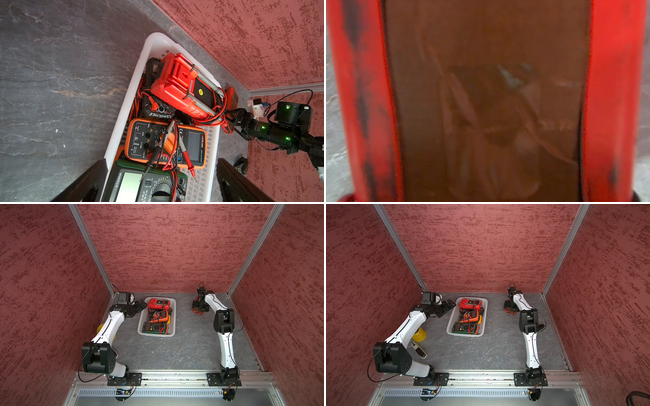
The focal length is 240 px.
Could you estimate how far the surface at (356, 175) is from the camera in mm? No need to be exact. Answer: about 70 millimeters
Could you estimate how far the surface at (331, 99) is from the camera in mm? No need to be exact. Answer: about 107 millimeters
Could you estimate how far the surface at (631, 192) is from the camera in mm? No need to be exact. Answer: about 74 millimeters
